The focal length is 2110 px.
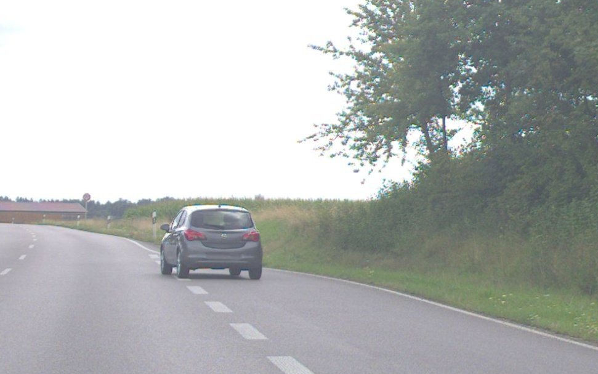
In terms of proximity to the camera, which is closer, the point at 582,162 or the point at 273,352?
the point at 273,352

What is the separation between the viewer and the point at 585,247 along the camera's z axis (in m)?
43.3

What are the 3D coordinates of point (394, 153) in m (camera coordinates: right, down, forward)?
(2.78, -0.97, 61.42)

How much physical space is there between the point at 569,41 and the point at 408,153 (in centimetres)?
1194

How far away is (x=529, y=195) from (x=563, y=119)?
2098mm

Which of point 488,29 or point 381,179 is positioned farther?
point 381,179

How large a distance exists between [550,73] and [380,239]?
7501 millimetres

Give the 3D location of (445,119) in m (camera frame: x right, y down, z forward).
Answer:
(3.93, -1.78, 56.49)

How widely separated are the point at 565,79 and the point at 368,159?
1151cm

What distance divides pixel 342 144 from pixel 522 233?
42.3 feet

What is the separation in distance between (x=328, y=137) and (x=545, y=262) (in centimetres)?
1733

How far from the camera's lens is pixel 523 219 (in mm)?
47898

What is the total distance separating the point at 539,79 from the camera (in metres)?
52.3

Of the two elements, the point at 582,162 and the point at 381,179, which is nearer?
the point at 582,162

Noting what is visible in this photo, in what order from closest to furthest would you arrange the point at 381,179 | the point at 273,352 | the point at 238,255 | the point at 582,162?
1. the point at 273,352
2. the point at 238,255
3. the point at 582,162
4. the point at 381,179

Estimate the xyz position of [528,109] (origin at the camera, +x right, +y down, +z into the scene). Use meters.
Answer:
(5.88, -1.98, 54.06)

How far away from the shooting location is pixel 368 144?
61.1 m

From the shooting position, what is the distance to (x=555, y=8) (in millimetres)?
51771

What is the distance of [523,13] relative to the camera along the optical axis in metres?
51.5

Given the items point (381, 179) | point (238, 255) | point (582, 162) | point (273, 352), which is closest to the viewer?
point (273, 352)

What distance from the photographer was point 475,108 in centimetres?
6215

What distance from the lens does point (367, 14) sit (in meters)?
60.3

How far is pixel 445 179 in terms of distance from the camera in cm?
5451
